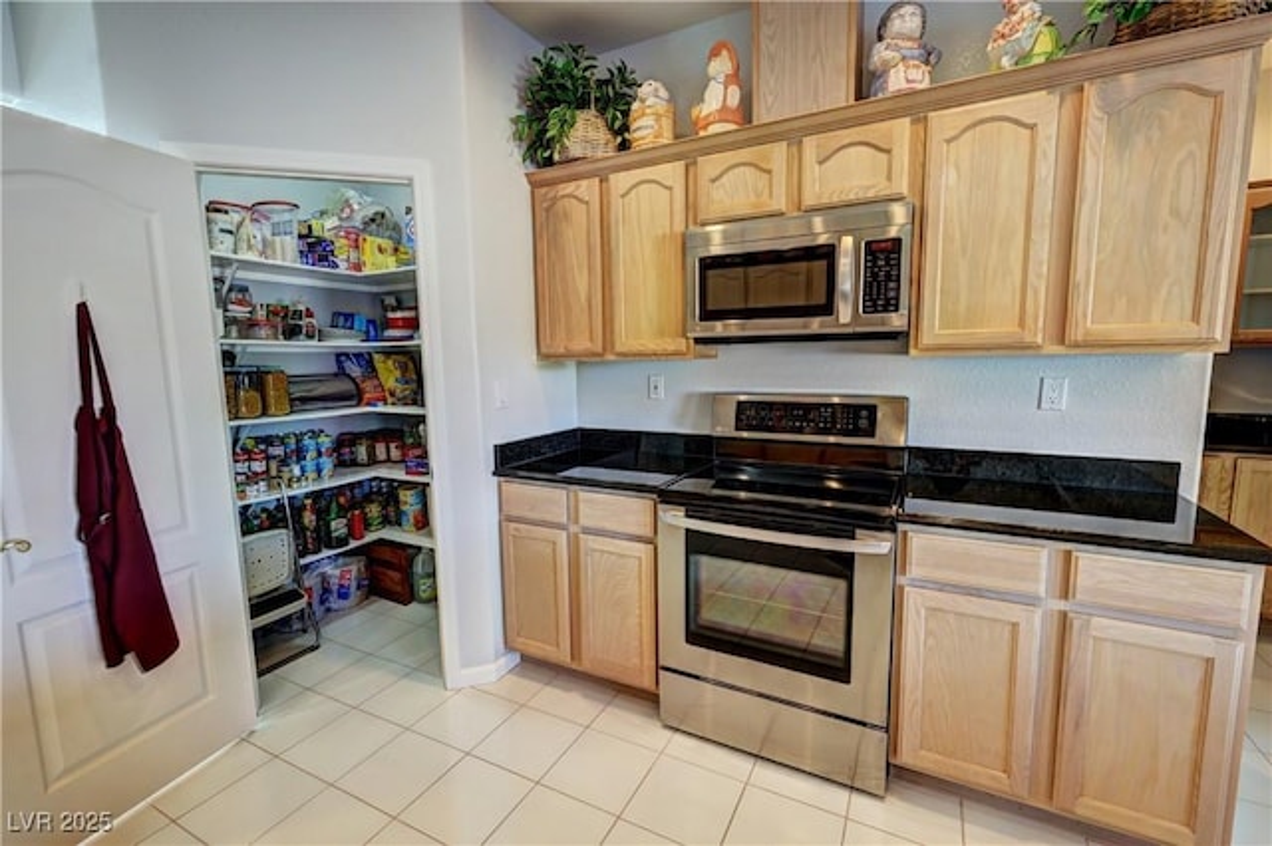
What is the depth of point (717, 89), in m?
2.096
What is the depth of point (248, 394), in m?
2.461
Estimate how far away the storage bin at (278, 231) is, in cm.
249.8
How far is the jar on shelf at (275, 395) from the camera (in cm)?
252.3
